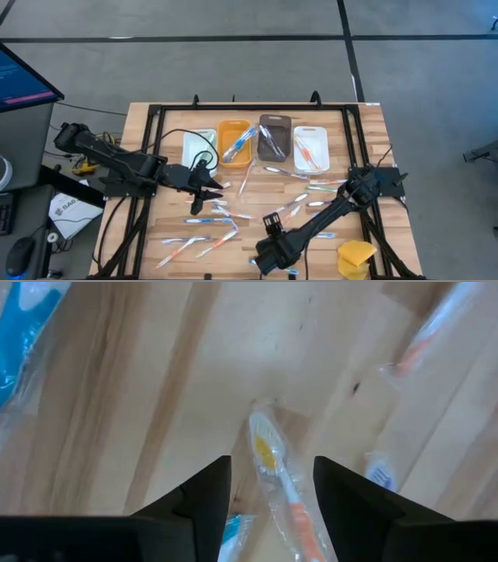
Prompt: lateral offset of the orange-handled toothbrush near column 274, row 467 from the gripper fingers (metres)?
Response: Right 0.004 metres

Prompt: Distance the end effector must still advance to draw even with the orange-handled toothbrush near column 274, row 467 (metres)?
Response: Roughly 0.031 metres

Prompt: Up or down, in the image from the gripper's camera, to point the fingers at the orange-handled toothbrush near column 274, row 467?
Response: Down

